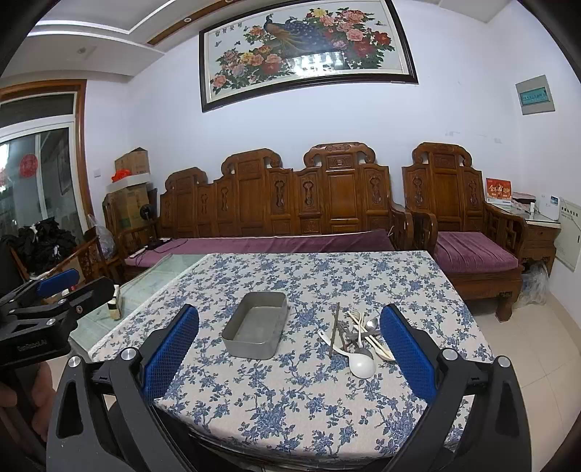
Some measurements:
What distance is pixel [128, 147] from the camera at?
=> 1.97 metres
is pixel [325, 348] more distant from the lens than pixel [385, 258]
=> No
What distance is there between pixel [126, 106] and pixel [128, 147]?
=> 0.57 metres
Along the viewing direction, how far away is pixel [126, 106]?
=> 1.80 metres
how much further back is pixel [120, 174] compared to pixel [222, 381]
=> 1.32 metres
